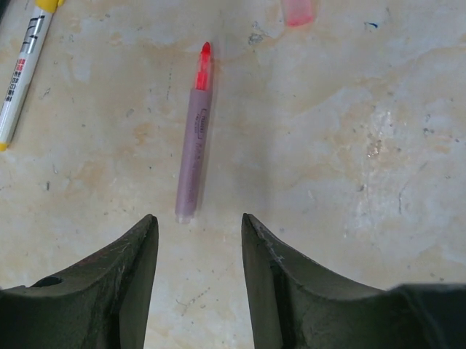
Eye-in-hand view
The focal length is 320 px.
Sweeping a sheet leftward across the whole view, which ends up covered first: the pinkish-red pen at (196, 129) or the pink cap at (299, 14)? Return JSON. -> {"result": "the pink cap"}
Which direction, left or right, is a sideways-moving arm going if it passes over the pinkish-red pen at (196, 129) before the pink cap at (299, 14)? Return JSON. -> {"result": "right"}
